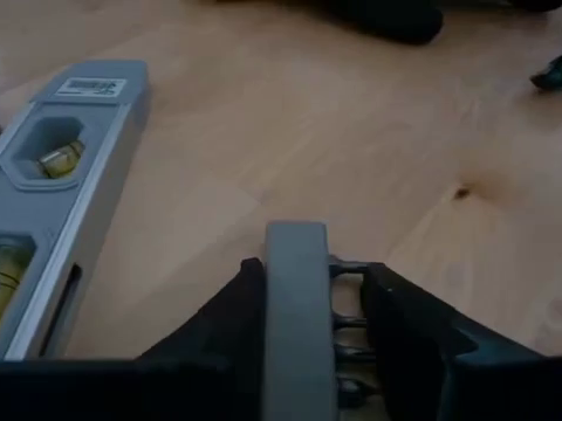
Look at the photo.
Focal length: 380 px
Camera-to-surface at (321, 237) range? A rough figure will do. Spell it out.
four inches
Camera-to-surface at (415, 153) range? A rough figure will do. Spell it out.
five inches
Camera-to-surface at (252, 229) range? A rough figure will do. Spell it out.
four inches
